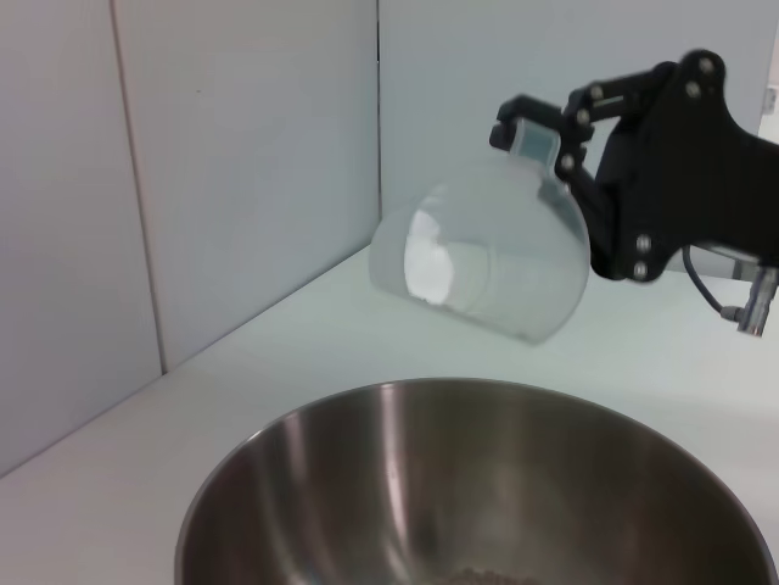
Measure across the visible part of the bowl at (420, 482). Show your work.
Physical span ~ 21.7 cm
Opposite edges: (206, 482), (719, 482)
Span in pixels = 719 - 206 = 513 px
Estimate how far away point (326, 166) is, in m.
0.752
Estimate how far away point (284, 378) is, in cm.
57.0
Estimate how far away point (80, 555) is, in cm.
39.9
